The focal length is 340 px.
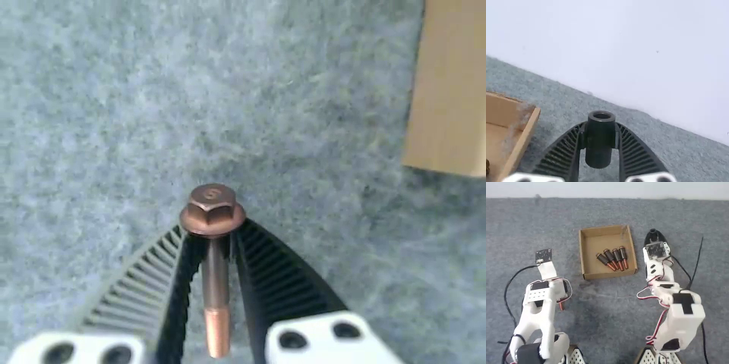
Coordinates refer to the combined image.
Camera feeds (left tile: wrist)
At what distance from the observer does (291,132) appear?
0.12 meters

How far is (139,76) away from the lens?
0.391 ft

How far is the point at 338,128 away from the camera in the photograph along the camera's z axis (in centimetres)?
12.5

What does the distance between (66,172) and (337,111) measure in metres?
0.10

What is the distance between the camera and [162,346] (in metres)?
0.08

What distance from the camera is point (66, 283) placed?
12.9 centimetres

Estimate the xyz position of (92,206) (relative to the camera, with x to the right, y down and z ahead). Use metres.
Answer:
(-0.055, 0.008, 0.125)

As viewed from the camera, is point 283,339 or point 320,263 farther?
point 320,263

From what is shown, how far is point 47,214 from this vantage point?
0.12 meters

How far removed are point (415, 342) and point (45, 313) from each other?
5.78 inches

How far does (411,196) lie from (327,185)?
0.03 metres

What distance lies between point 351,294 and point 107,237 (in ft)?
0.32

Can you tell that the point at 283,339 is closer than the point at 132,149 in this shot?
Yes

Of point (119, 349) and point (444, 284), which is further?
point (444, 284)

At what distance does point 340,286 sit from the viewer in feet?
0.44

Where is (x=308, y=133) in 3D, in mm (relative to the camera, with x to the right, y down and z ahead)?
(24, -19, 124)

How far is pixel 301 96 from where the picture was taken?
12.2cm
